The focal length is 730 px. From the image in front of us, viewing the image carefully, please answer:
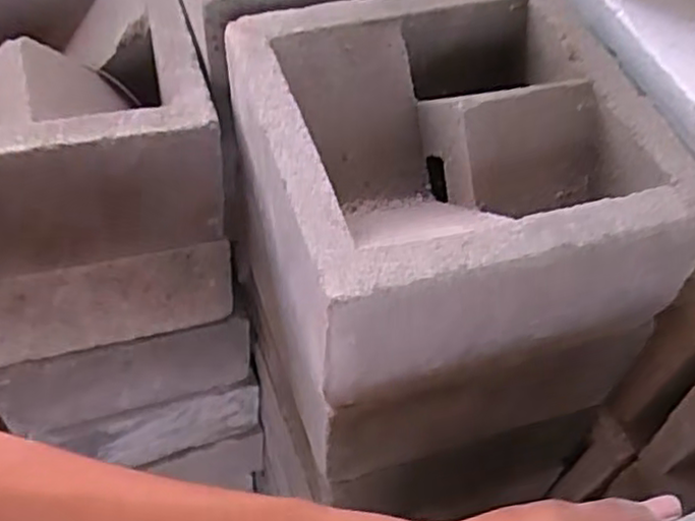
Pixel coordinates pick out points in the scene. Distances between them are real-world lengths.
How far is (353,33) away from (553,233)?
0.171 metres

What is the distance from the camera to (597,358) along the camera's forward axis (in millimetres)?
425

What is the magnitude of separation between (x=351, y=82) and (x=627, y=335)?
0.693 ft

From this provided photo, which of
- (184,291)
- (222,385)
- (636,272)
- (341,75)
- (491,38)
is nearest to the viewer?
(636,272)

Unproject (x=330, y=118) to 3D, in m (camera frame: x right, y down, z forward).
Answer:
(-0.010, -0.079, 0.414)

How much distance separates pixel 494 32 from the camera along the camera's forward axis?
46.0 centimetres

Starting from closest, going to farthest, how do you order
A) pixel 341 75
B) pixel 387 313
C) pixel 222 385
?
pixel 387 313 < pixel 341 75 < pixel 222 385

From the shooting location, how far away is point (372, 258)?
1.021ft

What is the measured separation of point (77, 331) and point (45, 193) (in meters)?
0.136

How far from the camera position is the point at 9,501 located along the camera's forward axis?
255 millimetres

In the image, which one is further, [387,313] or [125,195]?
[125,195]

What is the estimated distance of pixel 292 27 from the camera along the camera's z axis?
0.411m

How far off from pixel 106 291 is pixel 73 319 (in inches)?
1.38

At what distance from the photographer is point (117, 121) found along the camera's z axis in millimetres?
409

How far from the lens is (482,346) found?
1.205 feet

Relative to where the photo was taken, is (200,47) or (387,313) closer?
(387,313)

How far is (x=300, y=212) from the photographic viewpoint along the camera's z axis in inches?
12.71

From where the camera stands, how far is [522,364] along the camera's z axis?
0.397 m

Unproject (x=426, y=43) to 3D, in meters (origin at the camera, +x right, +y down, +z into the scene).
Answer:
(0.048, -0.130, 0.449)

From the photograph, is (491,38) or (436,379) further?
(491,38)

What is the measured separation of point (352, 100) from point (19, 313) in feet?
0.854

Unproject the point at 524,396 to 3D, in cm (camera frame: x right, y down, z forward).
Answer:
(10.7, 8.2, 43.5)

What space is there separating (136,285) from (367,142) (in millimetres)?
195
